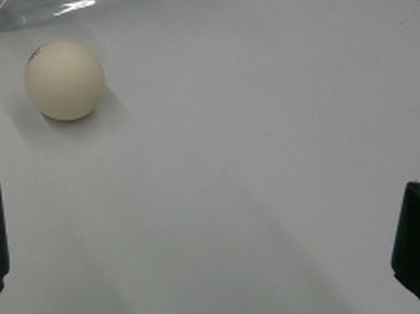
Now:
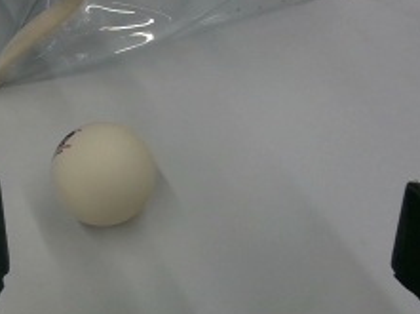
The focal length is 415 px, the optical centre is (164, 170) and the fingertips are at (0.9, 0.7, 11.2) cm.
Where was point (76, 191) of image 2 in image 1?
[43, 90]
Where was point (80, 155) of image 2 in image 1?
[48, 60]
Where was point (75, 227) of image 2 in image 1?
[43, 124]
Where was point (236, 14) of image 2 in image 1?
out of view
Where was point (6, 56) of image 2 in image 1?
out of view
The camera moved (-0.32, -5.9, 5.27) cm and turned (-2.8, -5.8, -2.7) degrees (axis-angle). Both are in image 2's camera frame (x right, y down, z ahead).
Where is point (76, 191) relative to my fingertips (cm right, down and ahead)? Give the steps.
In image 1: (43, 90)
Lens distortion: small
Corrected for the turn = (43, 90) rotated by (2.8, 5.8, 2.7) degrees = (91, 66)
Disparity in y = 66 - 191 = -125 px
Pixels from centre = 66 - 170 = -104 px
Depth = (focal length * move down - pixels from centre * move ahead) / disparity = (415 * (-5.9) - (-104) * 5.27) / (-125) = (-2448.5 - (-548.08)) / (-125) = -1900.42 / (-125) = 15.2 cm
Right of the camera = (x - centre x) * depth / focal length = (76 - 164) * 15.2 / 415 = -3.2 cm
Down from the camera = (y - centre y) * depth / focal length = (191 - 170) * 15.2 / 415 = 0.8 cm
Offset = (right, down, depth) - fingertips = (-3.2, 0.8, 15.2) - (0.9, 0.7, 11.2) = (-4.1, 0.1, 4.0) cm
If I closed now, would that point be between the fingertips? no
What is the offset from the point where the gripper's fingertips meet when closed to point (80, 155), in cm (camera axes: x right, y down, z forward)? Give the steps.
In image 1: (48, 60)
Lens distortion: small
Corrected for the turn = (48, 60) rotated by (2.8, 5.8, 2.7) degrees = (97, 36)
Disparity in y = 36 - 155 = -119 px
Pixels from centre = 36 - 170 = -134 px
Depth = (focal length * move down - pixels from centre * move ahead) / disparity = (415 * (-5.9) - (-134) * 5.27) / (-119) = (-2448.5 - (-706.18)) / (-119) = -1742.32 / (-119) = 14.6 cm
Right of the camera = (x - centre x) * depth / focal length = (80 - 164) * 14.6 / 415 = -3.0 cm
Down from the camera = (y - centre y) * depth / focal length = (155 - 170) * 14.6 / 415 = -0.5 cm
Offset = (right, down, depth) - fingertips = (-3.0, -0.5, 14.6) - (0.9, 0.7, 11.2) = (-3.9, -1.2, 3.4) cm
If I closed now, would that point be between the fingertips? no
